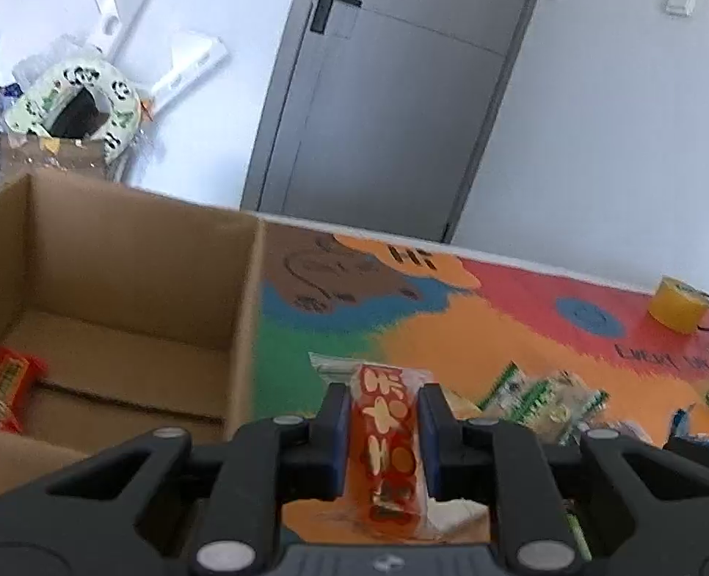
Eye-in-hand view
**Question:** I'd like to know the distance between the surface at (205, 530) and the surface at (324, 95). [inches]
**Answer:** ~77.1 in.

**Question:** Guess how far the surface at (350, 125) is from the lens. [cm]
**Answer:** ~195.9 cm.

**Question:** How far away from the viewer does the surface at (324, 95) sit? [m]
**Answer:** ~1.884 m.

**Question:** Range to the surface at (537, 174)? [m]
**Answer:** ~1.706 m.

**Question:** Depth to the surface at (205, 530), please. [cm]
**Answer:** ~6.9 cm.

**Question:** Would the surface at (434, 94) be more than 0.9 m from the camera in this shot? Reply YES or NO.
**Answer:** YES.

